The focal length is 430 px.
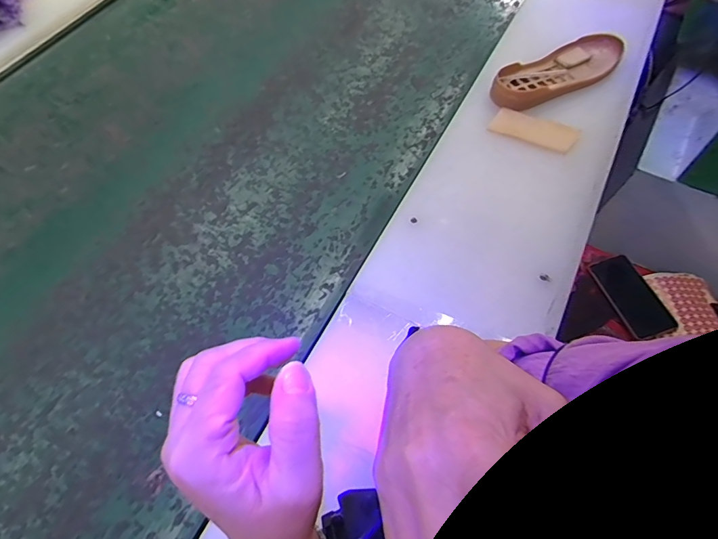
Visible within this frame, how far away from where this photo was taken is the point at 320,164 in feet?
2.36

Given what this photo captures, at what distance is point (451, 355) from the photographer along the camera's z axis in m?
0.21

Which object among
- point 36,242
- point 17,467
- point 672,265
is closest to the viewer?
point 17,467

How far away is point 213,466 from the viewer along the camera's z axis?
7.35 inches

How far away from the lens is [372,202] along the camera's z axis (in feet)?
2.17

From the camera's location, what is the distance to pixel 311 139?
75.2 centimetres

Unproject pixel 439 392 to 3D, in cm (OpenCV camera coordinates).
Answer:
(3.6, 5.5, 19.0)

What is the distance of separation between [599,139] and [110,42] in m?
0.99

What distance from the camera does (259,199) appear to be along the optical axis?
685 millimetres

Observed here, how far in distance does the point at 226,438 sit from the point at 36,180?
753 mm

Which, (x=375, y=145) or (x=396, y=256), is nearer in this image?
(x=396, y=256)

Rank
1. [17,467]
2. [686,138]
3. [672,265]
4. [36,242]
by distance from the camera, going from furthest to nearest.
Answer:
1. [672,265]
2. [686,138]
3. [36,242]
4. [17,467]

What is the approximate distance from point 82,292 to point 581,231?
0.69 m

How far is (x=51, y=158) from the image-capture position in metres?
0.75

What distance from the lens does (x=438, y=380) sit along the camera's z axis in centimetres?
19.7

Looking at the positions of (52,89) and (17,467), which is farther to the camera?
(52,89)

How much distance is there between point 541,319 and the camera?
0.51 meters

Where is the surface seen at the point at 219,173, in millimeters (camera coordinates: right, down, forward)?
(-236, -162, 718)

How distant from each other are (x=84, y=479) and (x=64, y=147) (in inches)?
22.60

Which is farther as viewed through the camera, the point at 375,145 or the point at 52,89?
the point at 52,89

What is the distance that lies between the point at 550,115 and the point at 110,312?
2.332ft

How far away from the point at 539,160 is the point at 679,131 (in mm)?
376

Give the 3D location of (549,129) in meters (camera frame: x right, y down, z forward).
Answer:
(0.292, -0.214, 0.652)
